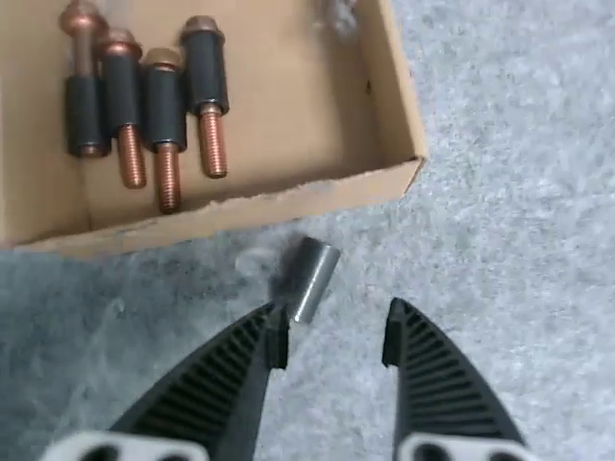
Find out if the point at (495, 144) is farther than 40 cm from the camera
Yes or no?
no
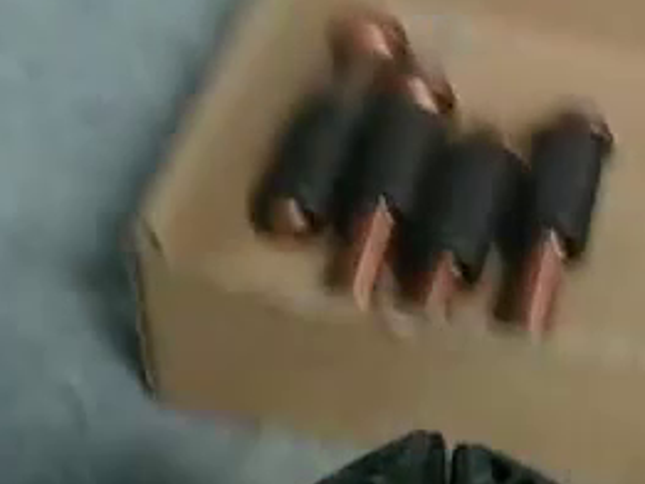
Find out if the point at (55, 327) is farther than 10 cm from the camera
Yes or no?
yes
